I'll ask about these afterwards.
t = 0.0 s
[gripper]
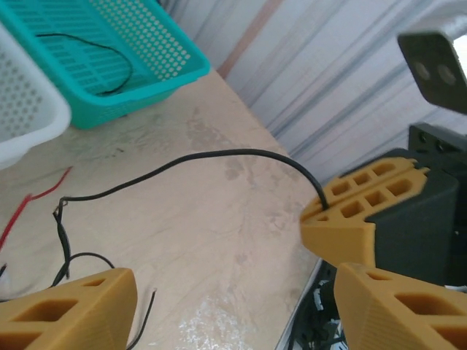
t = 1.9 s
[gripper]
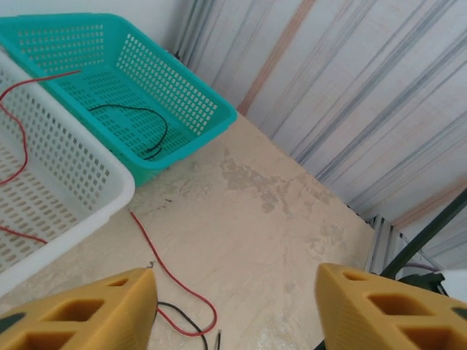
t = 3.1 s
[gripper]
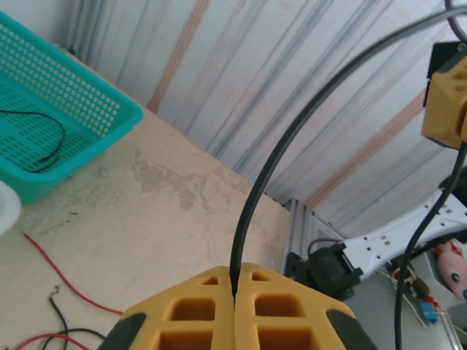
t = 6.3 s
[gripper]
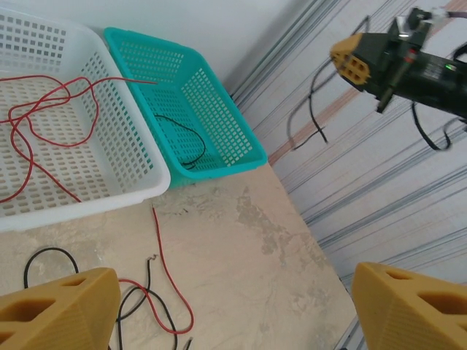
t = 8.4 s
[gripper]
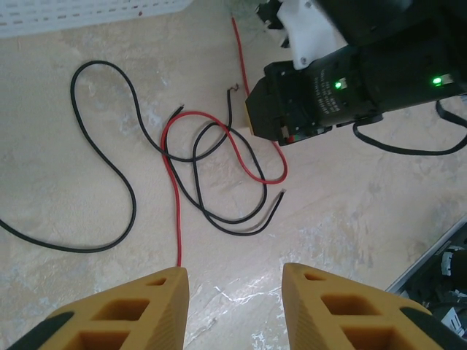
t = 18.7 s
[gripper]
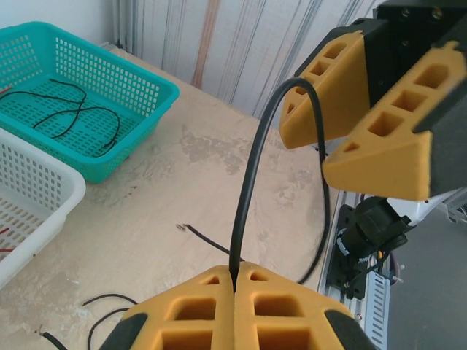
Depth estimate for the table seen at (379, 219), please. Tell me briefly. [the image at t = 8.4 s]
Roughly 38.9 cm.
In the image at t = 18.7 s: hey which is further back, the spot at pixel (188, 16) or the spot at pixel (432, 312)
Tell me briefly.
the spot at pixel (188, 16)
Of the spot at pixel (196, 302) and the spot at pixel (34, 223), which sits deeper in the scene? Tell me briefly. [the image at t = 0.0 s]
I'd go with the spot at pixel (196, 302).
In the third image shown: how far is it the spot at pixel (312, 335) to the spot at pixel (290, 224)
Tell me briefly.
Best guess: 69.0 cm.
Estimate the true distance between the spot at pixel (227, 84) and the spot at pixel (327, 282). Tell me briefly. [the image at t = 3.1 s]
50.4 cm or so.
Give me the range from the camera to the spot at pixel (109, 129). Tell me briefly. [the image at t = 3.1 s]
Close to 54.6 cm.
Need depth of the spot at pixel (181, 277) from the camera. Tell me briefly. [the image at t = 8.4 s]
Maybe 8.2 cm.
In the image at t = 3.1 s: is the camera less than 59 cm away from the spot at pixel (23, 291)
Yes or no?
yes
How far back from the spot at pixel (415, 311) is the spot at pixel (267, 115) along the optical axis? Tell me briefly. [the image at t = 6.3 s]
The spot at pixel (267, 115) sits 84.6 cm further back.
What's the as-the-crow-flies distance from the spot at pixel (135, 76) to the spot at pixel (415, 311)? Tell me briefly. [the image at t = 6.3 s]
It comes to 69.4 cm.
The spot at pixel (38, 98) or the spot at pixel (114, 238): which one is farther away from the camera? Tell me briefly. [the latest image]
The spot at pixel (38, 98) is the more distant one.
